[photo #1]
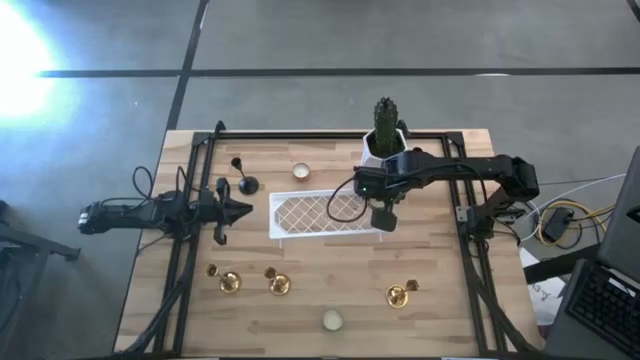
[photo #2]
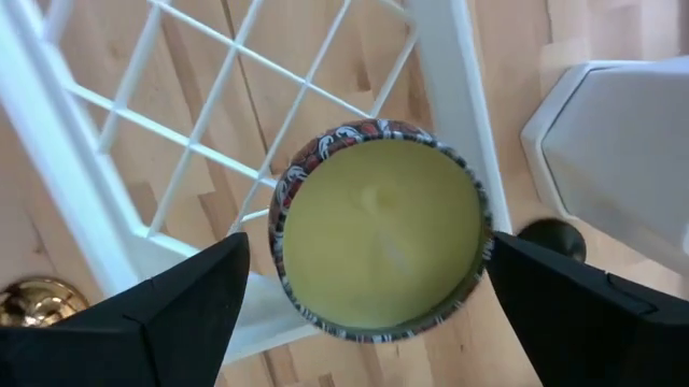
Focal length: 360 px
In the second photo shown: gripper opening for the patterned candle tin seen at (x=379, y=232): 6.1 centimetres
